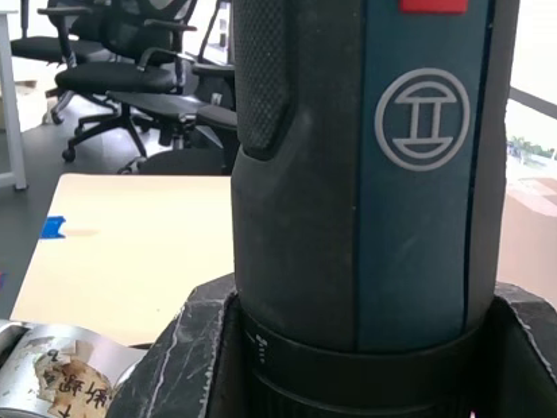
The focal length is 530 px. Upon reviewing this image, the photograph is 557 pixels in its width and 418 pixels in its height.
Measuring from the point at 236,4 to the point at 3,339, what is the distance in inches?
8.44

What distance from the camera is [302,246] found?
0.065 metres

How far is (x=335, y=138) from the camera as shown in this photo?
0.198 ft

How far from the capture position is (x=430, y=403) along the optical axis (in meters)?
0.071

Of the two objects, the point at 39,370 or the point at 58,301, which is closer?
the point at 39,370

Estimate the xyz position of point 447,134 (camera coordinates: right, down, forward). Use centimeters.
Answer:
(2.0, -0.9, 6.1)

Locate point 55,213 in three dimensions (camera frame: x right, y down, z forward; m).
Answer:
(-0.209, 0.005, 0.521)

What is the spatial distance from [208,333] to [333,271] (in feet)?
0.063

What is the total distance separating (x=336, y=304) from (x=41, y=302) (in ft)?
1.254

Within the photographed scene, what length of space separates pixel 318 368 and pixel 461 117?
0.118 feet

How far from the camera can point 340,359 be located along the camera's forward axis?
67 millimetres

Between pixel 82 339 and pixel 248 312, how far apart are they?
0.591 ft

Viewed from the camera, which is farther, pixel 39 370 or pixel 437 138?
pixel 39 370

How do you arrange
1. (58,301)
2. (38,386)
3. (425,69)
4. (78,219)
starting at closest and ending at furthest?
(425,69)
(38,386)
(58,301)
(78,219)

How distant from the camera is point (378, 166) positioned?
2.37 inches

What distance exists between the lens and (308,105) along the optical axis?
61 mm

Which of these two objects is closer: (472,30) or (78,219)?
(472,30)

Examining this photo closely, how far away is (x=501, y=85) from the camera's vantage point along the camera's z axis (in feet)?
0.204

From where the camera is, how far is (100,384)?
0.725 ft

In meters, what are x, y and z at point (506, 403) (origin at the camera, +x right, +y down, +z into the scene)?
(0.031, 0.027, 0.070)

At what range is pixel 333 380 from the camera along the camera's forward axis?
6.8 cm

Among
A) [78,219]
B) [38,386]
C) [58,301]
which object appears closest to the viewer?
[38,386]

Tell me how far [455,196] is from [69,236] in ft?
1.538
